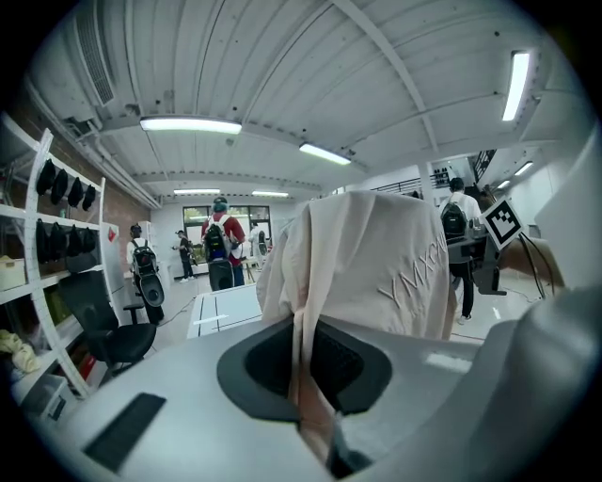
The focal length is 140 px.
Looking at the spot at (368,154) and the spot at (188,267), the camera sits closer to the spot at (368,154).
The depth at the spot at (304,180) is 4.42 metres.
Seen from the camera, the spot at (229,199) lies at a depth of 4.21 metres.
The range from the camera to the spot at (180,299) is 2.45 metres.
